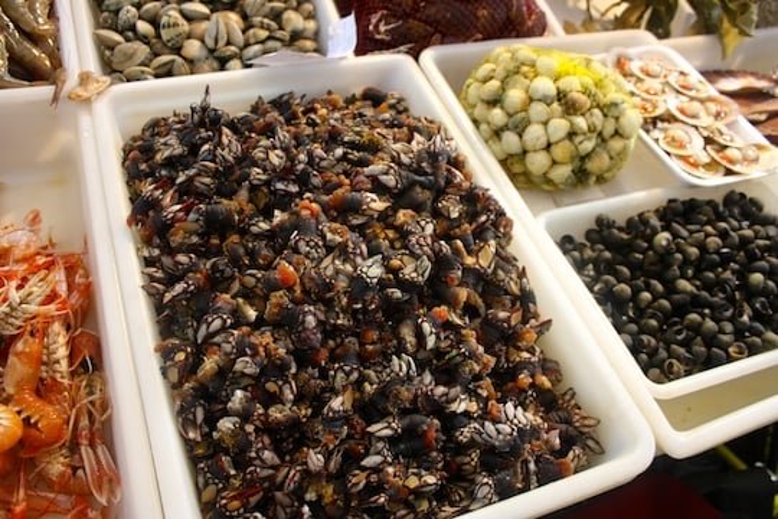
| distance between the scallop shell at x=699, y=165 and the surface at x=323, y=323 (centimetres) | 50.1 |
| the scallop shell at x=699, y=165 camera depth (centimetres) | 116.6 |
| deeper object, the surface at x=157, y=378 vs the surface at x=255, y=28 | surface at x=255, y=28 |
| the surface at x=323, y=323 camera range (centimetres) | 87.4 |
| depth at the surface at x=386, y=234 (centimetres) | 93.8 |
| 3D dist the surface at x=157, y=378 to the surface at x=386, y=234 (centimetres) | 22.3 |
